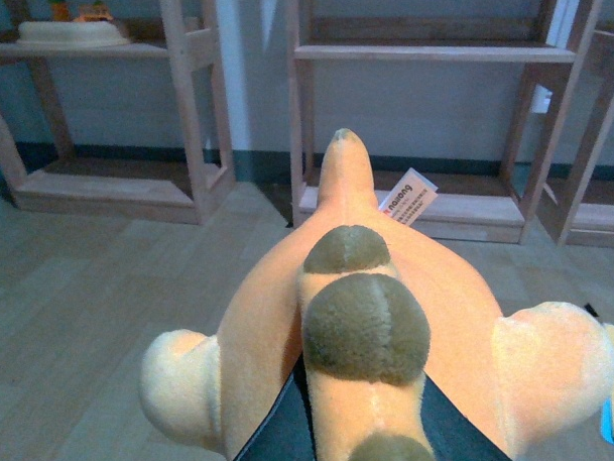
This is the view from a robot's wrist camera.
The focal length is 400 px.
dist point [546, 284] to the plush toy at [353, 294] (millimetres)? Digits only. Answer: 998
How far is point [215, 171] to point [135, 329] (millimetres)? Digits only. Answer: 609
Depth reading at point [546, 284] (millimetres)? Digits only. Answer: 900
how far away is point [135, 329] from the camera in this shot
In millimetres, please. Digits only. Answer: 823
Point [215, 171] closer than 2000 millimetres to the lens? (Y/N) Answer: Y
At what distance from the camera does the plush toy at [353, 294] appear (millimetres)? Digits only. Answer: 68
